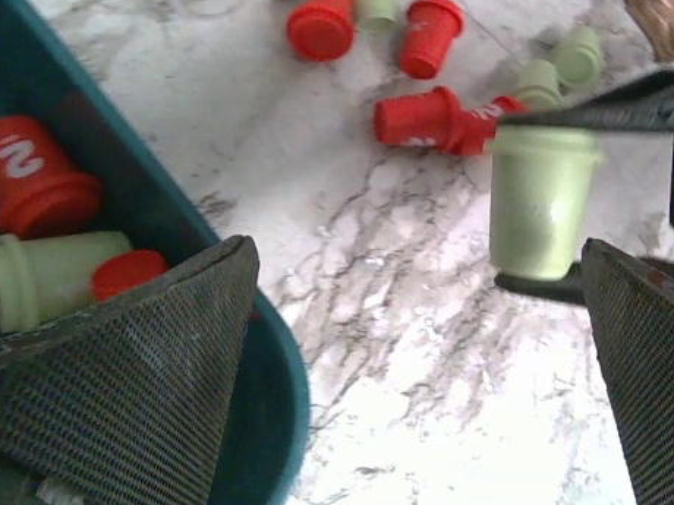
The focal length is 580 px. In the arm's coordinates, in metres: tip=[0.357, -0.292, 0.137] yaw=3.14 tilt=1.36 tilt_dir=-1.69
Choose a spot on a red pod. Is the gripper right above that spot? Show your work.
Red pod: pixel (44, 199)
Where the gripper would land: (268, 333)
Offset right in the image ≈ -0.092 m
Offset up in the image ≈ 0.033 m
Image right, in the arm's axes = (cos(yaw), sin(yaw)) = (cos(3.14), sin(3.14)) = (-1.000, 0.002)
Image up, in the arm's axes = (-sin(yaw), cos(yaw)) = (-0.002, -1.000)
Move = offset right × image right + offset up × image up = -0.092 × (-1.000, 0.002) + 0.033 × (-0.002, -1.000) = (0.092, -0.033) m
Goal = tip + move = (0.357, -0.292) + (0.092, -0.033) = (0.449, -0.325) m
Distance to move = √(0.092² + (-0.033)²) = 0.098 m
Lined up (within 0.02 m)? 0.098 ≥ 0.02, so no
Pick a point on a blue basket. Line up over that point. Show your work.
Blue basket: pixel (15, 68)
Where the gripper would land: (268, 333)
Offset right in the image ≈ -0.114 m
Offset up in the image ≈ 0.082 m
Image right, in the arm's axes = (cos(yaw), sin(yaw)) = (cos(3.14), sin(3.14)) = (-1.000, 0.002)
Image up, in the arm's axes = (-sin(yaw), cos(yaw)) = (-0.002, -1.000)
Move = offset right × image right + offset up × image up = -0.114 × (-1.000, 0.002) + 0.082 × (-0.002, -1.000) = (0.114, -0.082) m
Goal = tip + move = (0.357, -0.292) + (0.114, -0.082) = (0.471, -0.374) m
Distance to move = √(0.114² + (-0.082)²) = 0.140 m
Already lined up (within 0.02 m)? 0.140 ≥ 0.02, so no
